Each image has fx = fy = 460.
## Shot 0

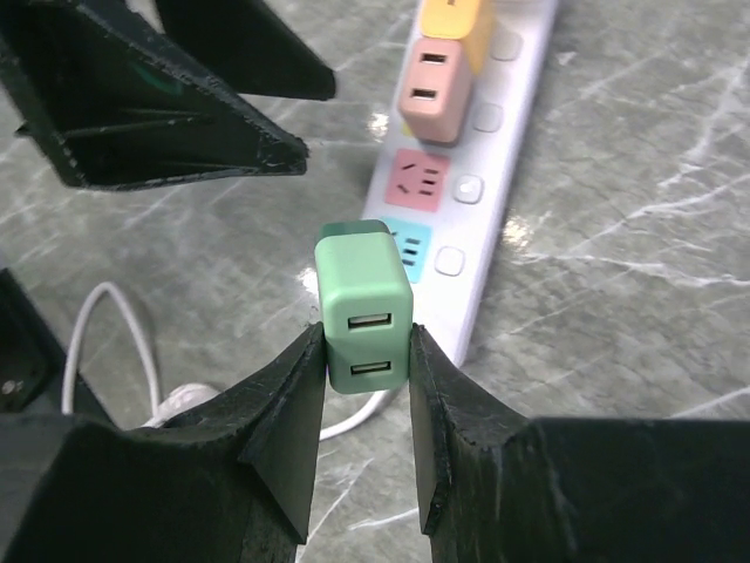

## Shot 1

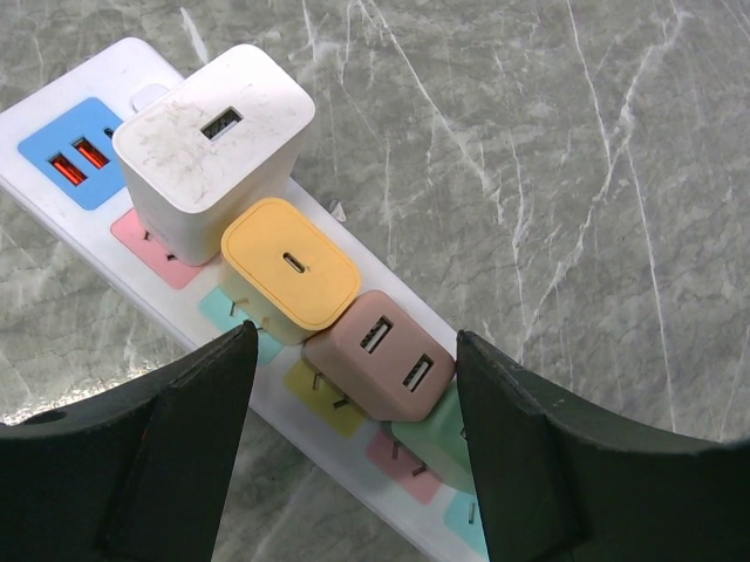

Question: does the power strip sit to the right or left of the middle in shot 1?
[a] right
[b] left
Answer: b

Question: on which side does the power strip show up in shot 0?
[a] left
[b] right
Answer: b

